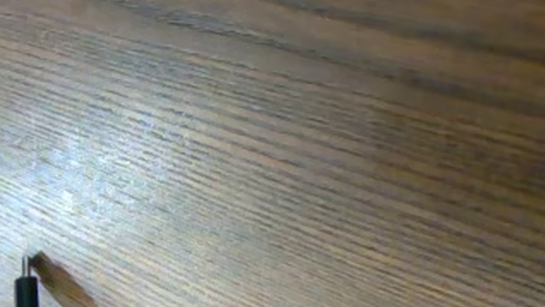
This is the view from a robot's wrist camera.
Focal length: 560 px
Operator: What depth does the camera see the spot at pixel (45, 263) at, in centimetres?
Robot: 18.0 cm, roughly.
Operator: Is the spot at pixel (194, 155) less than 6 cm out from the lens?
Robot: no
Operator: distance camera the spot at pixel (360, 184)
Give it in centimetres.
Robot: Looks like 11.2 cm.
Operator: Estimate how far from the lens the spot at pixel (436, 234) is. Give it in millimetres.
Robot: About 105 mm.
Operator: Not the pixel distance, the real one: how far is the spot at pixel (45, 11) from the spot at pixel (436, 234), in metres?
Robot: My estimate is 0.115 m.
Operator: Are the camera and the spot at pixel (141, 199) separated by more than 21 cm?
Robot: no
